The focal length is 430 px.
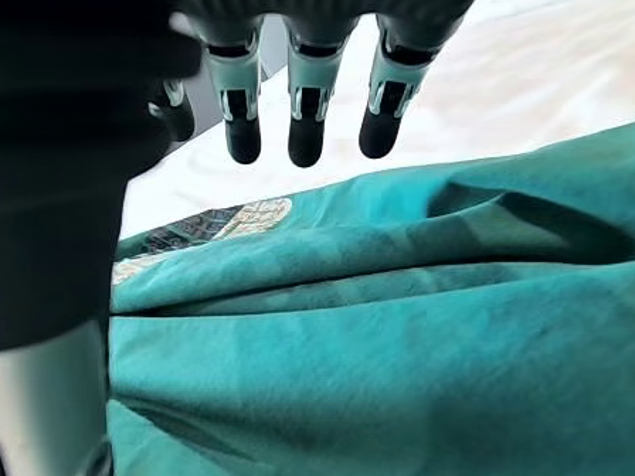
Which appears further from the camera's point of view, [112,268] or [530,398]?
[530,398]

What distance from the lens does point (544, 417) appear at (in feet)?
0.37

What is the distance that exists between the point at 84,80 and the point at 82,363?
44 millimetres

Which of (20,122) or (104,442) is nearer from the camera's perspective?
(20,122)

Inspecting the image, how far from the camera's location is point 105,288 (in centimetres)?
6.7

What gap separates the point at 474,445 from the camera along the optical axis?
0.11 meters

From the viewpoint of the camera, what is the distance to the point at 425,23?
8.9 cm

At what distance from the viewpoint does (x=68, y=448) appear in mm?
69

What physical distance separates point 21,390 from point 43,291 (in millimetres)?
17

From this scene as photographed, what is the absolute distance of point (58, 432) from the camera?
0.07m

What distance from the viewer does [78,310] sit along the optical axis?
0.204ft

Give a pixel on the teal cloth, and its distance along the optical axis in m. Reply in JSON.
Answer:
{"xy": [474, 369], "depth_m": 0.123}

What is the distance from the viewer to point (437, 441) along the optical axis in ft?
0.38

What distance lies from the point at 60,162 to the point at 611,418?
129mm

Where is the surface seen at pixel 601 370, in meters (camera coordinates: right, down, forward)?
(0.072, 0.034, 0.115)

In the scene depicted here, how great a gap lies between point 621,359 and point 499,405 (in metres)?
0.03

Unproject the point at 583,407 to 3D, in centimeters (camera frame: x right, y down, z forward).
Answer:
(6.6, 4.2, 11.1)

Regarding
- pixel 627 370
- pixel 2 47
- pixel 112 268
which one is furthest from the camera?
pixel 627 370
